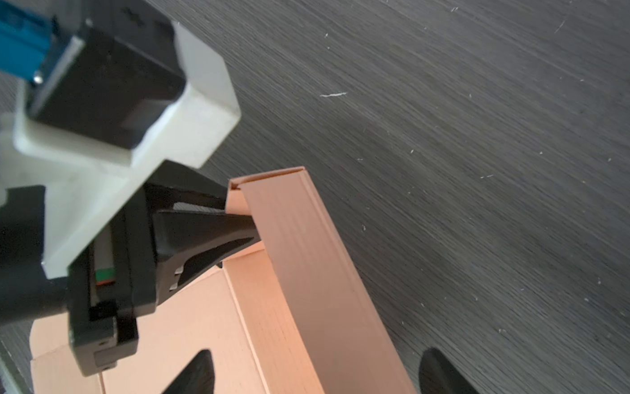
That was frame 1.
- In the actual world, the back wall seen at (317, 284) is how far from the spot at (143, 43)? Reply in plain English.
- About 0.108m, straight-line.
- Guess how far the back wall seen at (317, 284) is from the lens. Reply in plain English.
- The back wall seen at (317, 284) sits about 0.141m away.
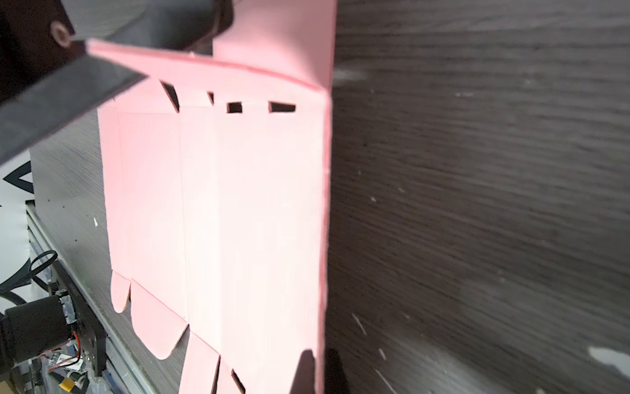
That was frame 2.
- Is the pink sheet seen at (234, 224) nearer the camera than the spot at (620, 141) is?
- no
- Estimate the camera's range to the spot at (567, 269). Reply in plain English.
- Roughly 0.081m from the viewpoint.
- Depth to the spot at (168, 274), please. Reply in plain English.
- The camera is 0.212m from the spot at (168, 274).
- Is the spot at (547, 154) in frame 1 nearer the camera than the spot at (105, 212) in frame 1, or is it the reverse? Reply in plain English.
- The spot at (105, 212) in frame 1 is in front.
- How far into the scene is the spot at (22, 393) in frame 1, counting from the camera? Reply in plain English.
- 0.285m.
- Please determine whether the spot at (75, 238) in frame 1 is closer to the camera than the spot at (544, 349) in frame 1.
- yes
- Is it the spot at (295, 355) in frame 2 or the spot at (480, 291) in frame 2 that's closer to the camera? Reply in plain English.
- The spot at (480, 291) in frame 2, it seems.
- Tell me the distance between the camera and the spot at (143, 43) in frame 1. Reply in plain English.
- Roughly 0.074m.
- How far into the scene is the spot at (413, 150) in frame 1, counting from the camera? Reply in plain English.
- Looks like 0.244m.
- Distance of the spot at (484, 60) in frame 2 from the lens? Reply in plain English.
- About 0.086m.
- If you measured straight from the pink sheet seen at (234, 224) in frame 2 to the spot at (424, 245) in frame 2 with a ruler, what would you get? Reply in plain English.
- Close to 0.085m.
